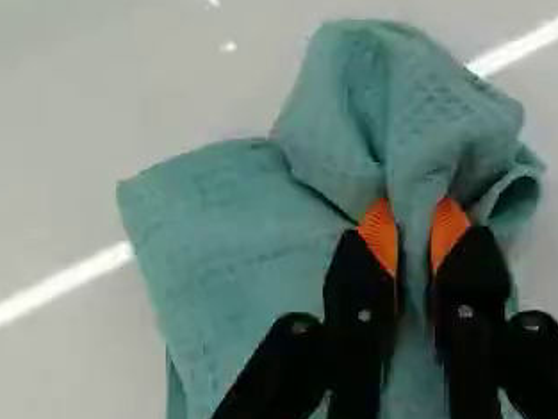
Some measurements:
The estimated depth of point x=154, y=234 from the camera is 235mm.
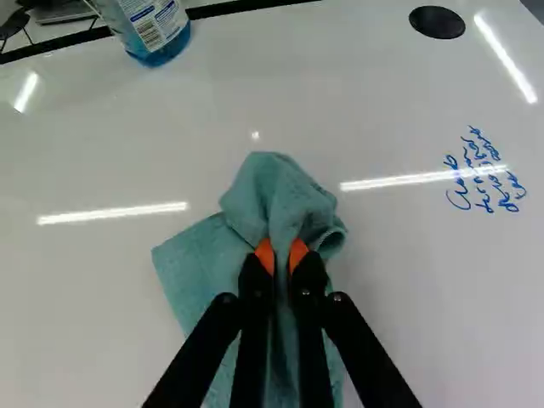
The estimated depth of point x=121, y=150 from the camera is 268mm.
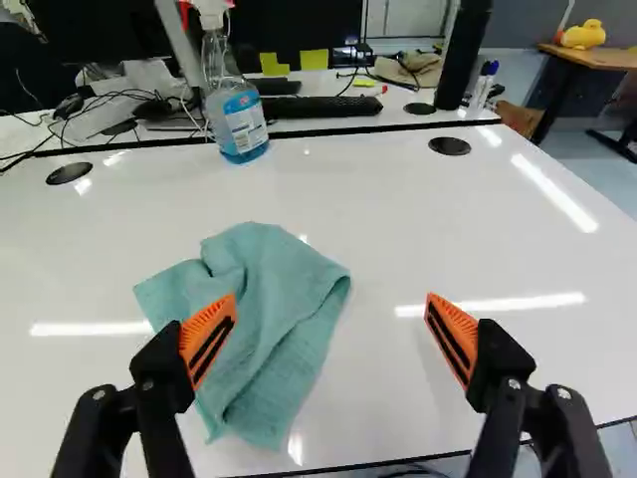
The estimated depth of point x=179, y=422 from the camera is 195mm.
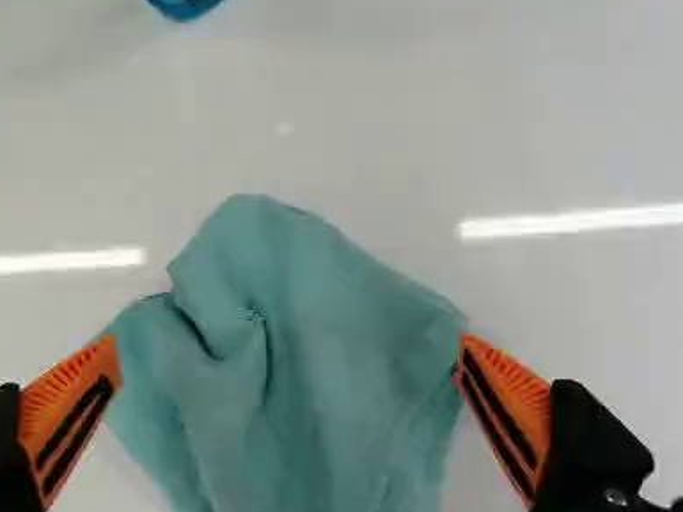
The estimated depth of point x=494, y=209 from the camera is 305mm.
